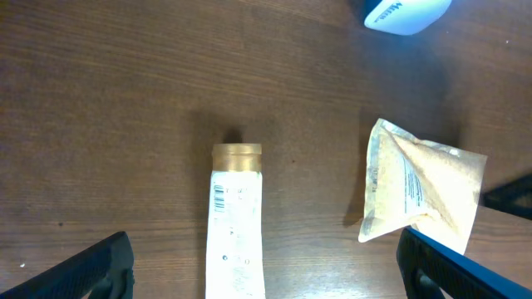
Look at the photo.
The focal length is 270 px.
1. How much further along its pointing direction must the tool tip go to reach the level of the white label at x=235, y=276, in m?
Roughly 0.100 m.
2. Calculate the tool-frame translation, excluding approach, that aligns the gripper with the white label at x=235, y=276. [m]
Shift 0.028 m left and 0.142 m down.
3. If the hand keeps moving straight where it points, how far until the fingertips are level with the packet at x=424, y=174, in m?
Approximately 0.229 m.
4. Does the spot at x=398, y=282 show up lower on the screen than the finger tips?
Yes.
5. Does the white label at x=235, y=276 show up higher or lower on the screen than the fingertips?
The white label at x=235, y=276 is lower in the photo.
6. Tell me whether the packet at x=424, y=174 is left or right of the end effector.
I'm going with right.
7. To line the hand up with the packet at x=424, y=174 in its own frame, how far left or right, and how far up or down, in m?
It's 0.205 m right and 0.109 m down in the gripper's frame.
